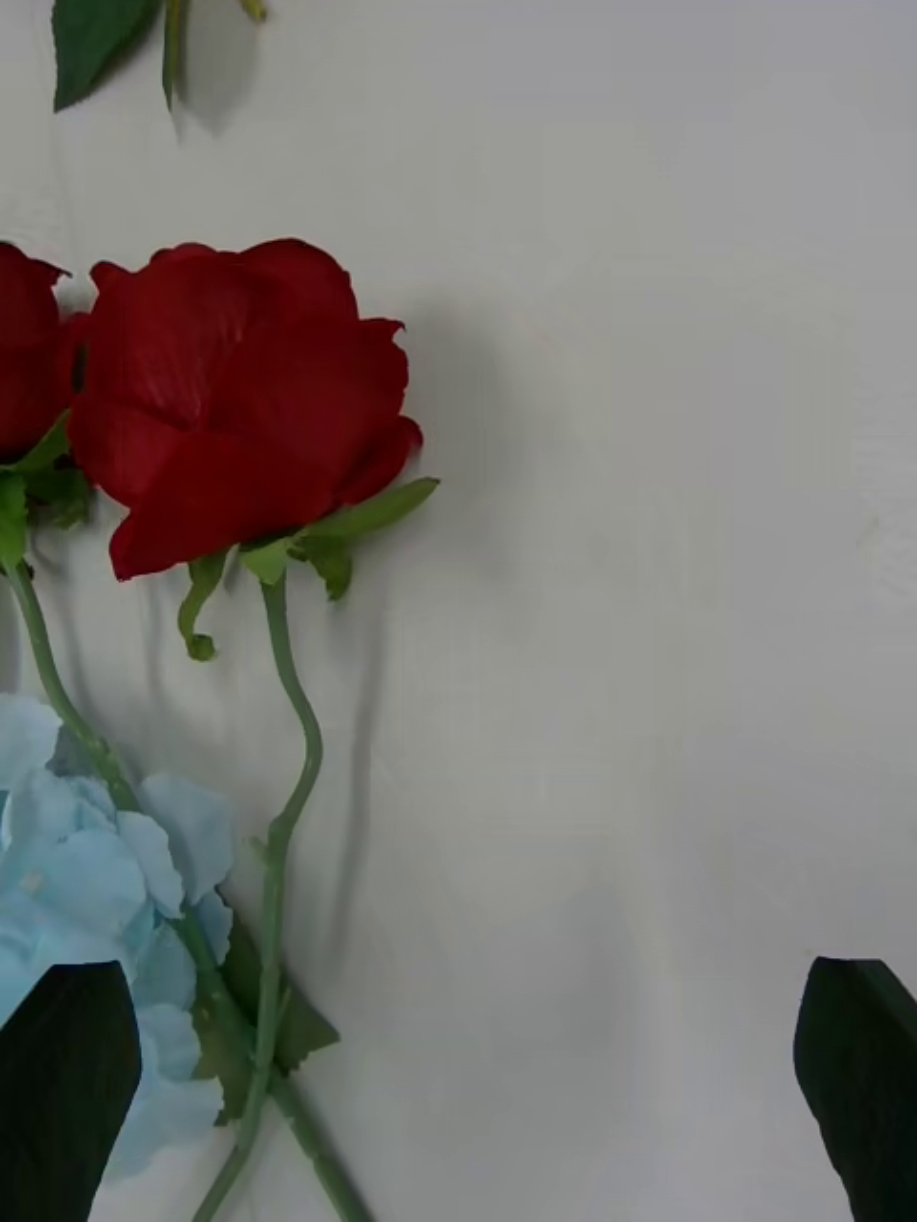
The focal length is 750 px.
Depth comparison between the red rose @ (201, 396) and the blue flower @ (67, 871): which is farther?
The blue flower
Quick check: width of the red rose @ (201, 396)?
7.5cm
How far does the camera sit from the red flower @ (37, 363)?
18.1cm
